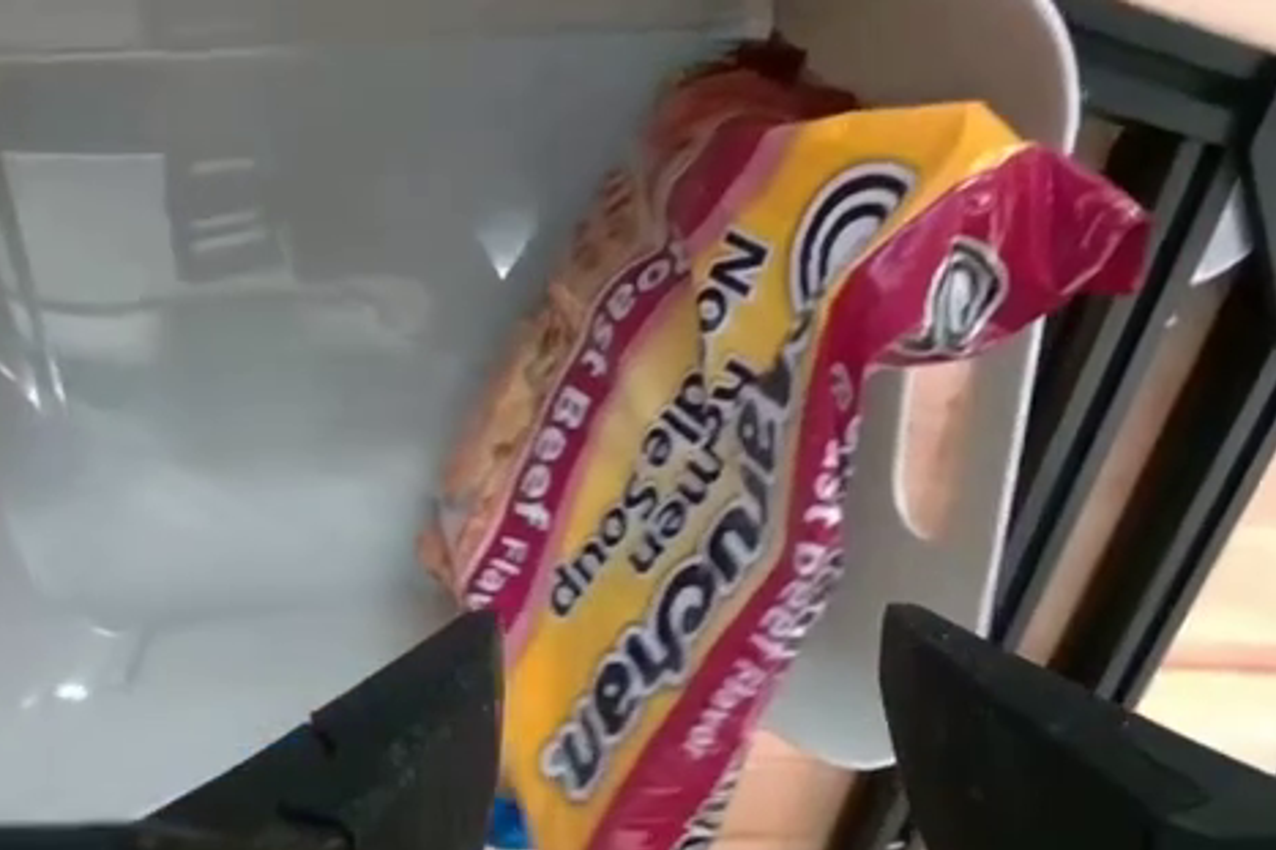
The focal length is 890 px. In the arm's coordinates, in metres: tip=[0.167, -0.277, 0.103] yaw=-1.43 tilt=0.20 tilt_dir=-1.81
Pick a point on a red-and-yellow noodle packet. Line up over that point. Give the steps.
Red-and-yellow noodle packet: pixel (741, 465)
Where the gripper would land: (672, 568)
Error right in the picture ≈ 0.009 m
Error up in the picture ≈ 0.016 m
Picture right, in the arm's axes = (cos(yaw), sin(yaw)) = (cos(-1.43), sin(-1.43)) = (0.140, -0.990)
Picture up, in the arm's axes = (-sin(yaw), cos(yaw)) = (0.990, 0.140)
Move = error right × picture right + error up × picture up = 0.009 × (0.140, -0.990) + 0.016 × (0.990, 0.140) = (0.017, -0.007) m
Goal = tip + move = (0.167, -0.277) + (0.017, -0.007) = (0.184, -0.284) m
Distance to move = √(0.017² + (-0.007)²) = 0.018 m
Lined up before the move (within 0.02 m)? 0.018 < 0.02, so yes
